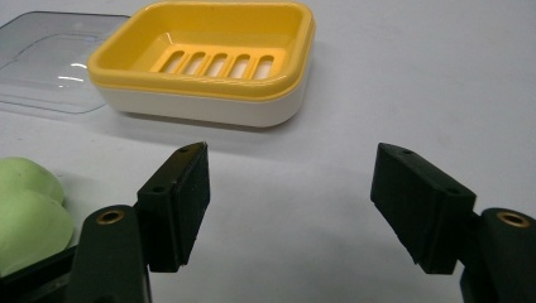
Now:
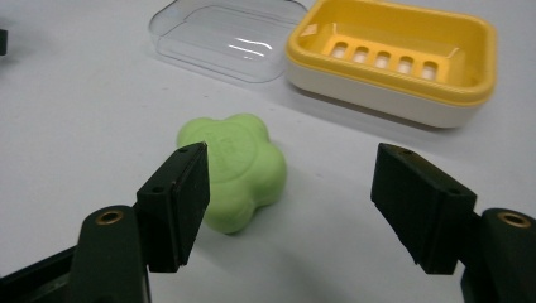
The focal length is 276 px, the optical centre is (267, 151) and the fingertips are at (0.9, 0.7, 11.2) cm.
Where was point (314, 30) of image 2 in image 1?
[135, 46]
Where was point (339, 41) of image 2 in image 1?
[176, 50]
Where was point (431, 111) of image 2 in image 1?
[245, 111]
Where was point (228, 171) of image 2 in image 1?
out of view
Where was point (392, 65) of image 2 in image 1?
[226, 66]
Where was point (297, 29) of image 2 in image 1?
[99, 50]
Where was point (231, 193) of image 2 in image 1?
out of view
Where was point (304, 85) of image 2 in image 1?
[122, 107]
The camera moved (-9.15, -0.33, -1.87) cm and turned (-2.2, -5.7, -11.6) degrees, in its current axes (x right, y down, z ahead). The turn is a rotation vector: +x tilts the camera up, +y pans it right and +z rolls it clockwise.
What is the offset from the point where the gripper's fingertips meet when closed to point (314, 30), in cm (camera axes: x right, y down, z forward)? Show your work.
In image 1: (135, 46)
Lens distortion: small
With the camera's turn undone = (135, 46) rotated by (2.2, 5.7, 11.6) degrees = (189, 17)
Parallax in x = 189 - 314 = -125 px
Pixels from centre = 189 - 267 = -78 px
Depth = (focal length * move right - pixels from centre * move ahead) / parallax = (276 * (-9.15) - (-78) * (-1.87)) / (-125) = (-2525.4 - 145.86) / (-125) = -2671.26 / (-125) = 21.4 cm
Right of the camera = (x - centre x) * depth / focal length = (314 - 267) * 21.4 / 276 = 3.6 cm
Down from the camera = (y - centre y) * depth / focal length = (30 - 151) * 21.4 / 276 = -9.4 cm
From the fingertips = (right, down, depth) - fingertips = (3.6, -9.4, 21.4) - (0.9, 0.7, 11.2) = (2.7, -10.1, 10.2) cm
Between the fingers? no
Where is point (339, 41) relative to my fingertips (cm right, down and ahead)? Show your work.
In image 1: (176, 50)
Lens distortion: small
With the camera's turn undone = (176, 50) rotated by (2.2, 5.7, 11.6) degrees = (227, 27)
Parallax in x = 227 - 339 = -112 px
Pixels from centre = 227 - 267 = -40 px
Depth = (focal length * move right - pixels from centre * move ahead) / parallax = (276 * (-9.15) - (-40) * (-1.87)) / (-112) = (-2525.4 - 74.8) / (-112) = -2600.2 / (-112) = 23.2 cm
Right of the camera = (x - centre x) * depth / focal length = (339 - 267) * 23.2 / 276 = 6.1 cm
Down from the camera = (y - centre y) * depth / focal length = (41 - 151) * 23.2 / 276 = -9.2 cm
From the fingertips = (right, down, depth) - fingertips = (6.1, -9.2, 23.2) - (0.9, 0.7, 11.2) = (5.2, -9.9, 12.0) cm
Between the fingers? no
